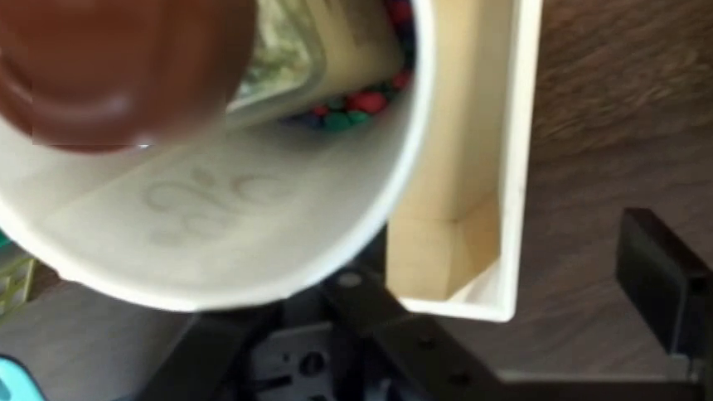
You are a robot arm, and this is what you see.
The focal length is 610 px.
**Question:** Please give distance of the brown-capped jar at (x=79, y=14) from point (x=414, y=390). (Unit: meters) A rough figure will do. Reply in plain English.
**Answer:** As the crow flies, the brown-capped jar at (x=79, y=14) to point (x=414, y=390) is 0.07 m.

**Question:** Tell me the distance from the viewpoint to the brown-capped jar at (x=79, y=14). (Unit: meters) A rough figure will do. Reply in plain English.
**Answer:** Seen from the camera, the brown-capped jar at (x=79, y=14) lies at a depth of 0.09 m.

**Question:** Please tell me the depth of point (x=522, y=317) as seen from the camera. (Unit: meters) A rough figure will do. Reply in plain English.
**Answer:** The distance between the lens and point (x=522, y=317) is 0.23 m.

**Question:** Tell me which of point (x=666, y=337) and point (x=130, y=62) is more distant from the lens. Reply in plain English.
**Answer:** Between point (x=666, y=337) and point (x=130, y=62), the more distant from the lens is point (x=666, y=337).

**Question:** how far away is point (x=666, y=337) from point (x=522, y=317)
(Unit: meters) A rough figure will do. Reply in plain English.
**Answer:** The segment joining point (x=522, y=317) and point (x=666, y=337) has a length of 0.09 m.

